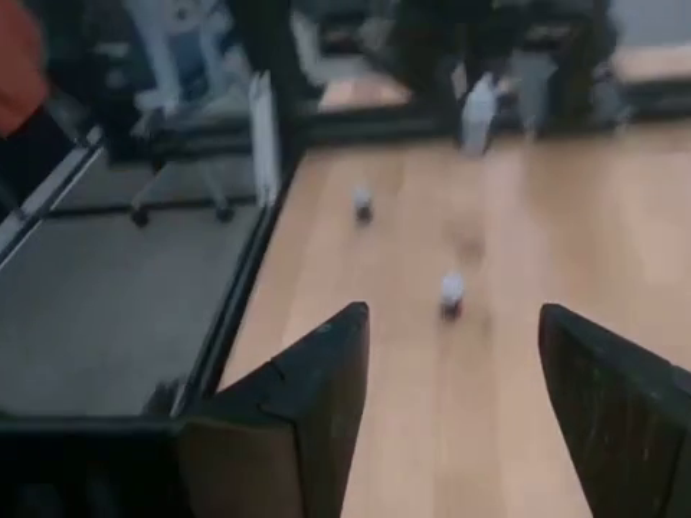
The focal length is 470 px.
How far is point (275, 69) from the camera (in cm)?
55.3
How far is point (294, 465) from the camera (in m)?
0.068
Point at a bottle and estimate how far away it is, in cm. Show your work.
Location: (477, 115)
Edge pixels: (467, 153), (488, 73)
Size in the image = sqrt((488 - 467)^2 + (153 - 73)^2) = 83 px
Real size: about 5.3 cm
Distance from the camera = focal length * real size / size in the image = 470 * 5.3 / 83 = 30.0 cm
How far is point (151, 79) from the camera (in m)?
1.541
